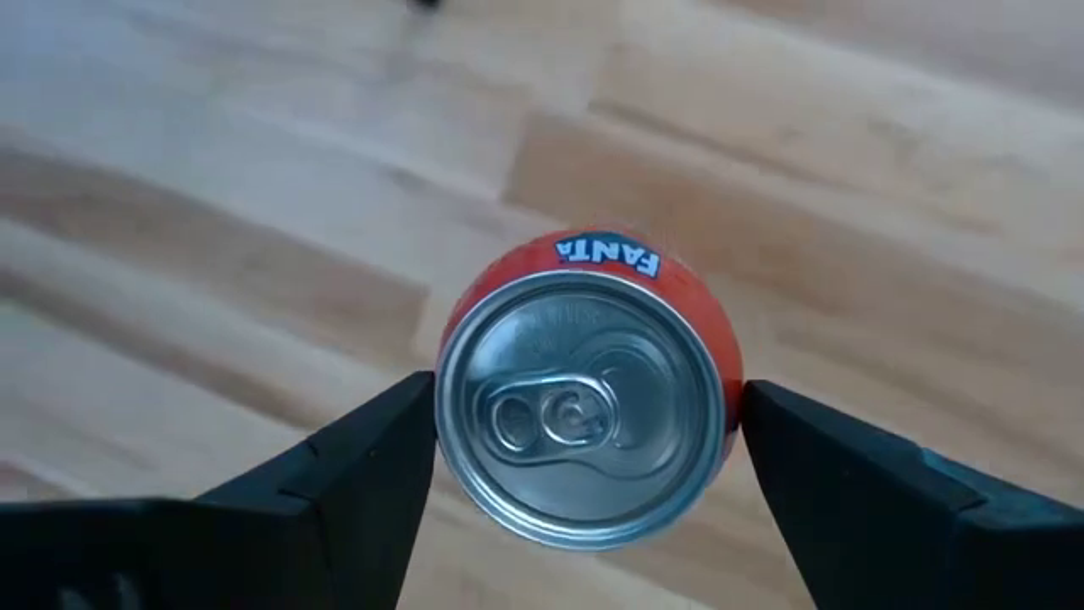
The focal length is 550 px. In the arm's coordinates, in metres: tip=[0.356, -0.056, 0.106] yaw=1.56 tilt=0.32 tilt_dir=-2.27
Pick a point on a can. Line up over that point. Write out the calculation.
Can: pixel (588, 366)
Where the gripper would land: (603, 399)
Error right in the picture ≈ -0.002 m
Error up in the picture ≈ 0.009 m
Picture right, in the arm's axes = (cos(yaw), sin(yaw)) = (cos(1.56), sin(1.56)) = (0.011, 1.000)
Picture up, in the arm's axes = (-sin(yaw), cos(yaw)) = (-1.000, 0.011)
Move = error right * picture right + error up * picture up = -0.002 * (0.011, 1.000) + 0.009 * (-1.000, 0.011) = (-0.009, -0.002) m
New position = tip + move = (0.356, -0.056) + (-0.009, -0.002) = (0.347, -0.058) m
Distance to move = sqrt((-0.009)^2 + (-0.002)^2) = 0.009 m
Lined up already (within 0.02 m)? 0.009 < 0.02, so yes
